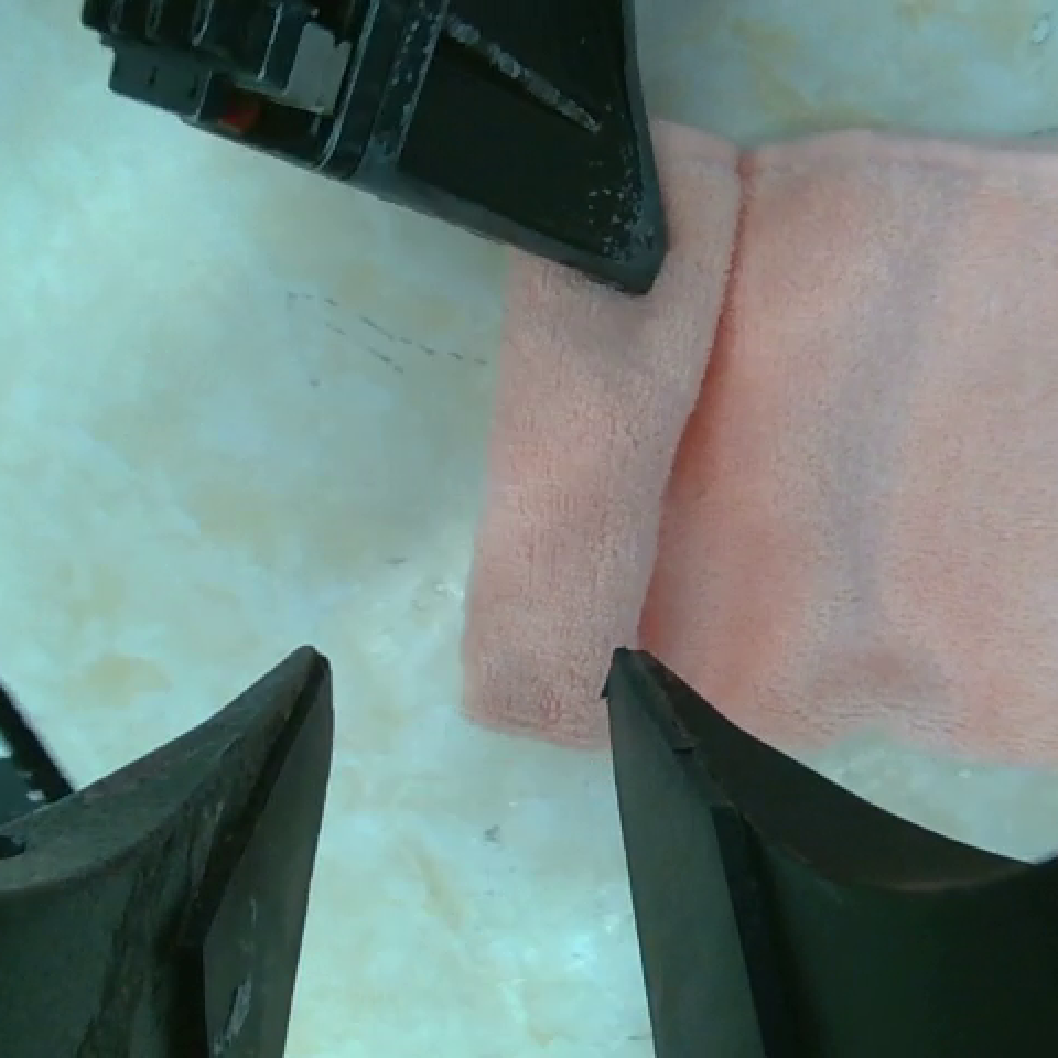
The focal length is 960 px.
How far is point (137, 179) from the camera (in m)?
0.238
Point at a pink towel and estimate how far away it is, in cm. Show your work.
Position in the image: (977, 472)
Endpoints: (948, 750), (963, 144)
Size in pixels = √((963 - 948)² + (750 - 144)²) = 606 px
True size ≈ 13.2 cm
Distance from the camera = focal length × true size / size in pixels = 960 × 13.2 / 606 = 20.9 cm
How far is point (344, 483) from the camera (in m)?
0.233
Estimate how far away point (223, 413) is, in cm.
23.8
